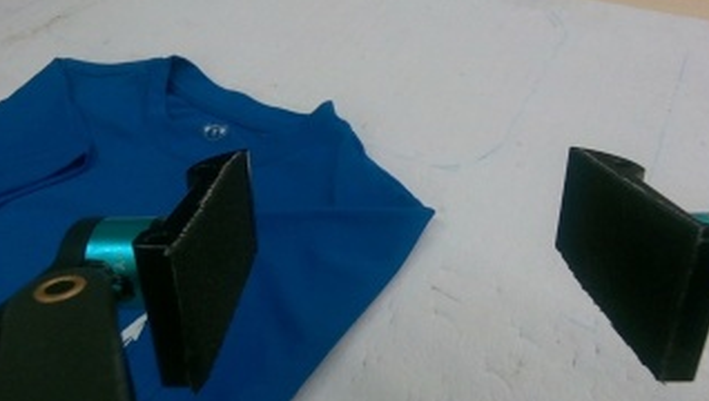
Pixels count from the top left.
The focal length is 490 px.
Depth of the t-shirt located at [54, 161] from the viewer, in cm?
28.6 centimeters.
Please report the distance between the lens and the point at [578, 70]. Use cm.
29.1 centimeters.
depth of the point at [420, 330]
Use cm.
19.6 centimeters.
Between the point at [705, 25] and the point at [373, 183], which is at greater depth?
The point at [705, 25].
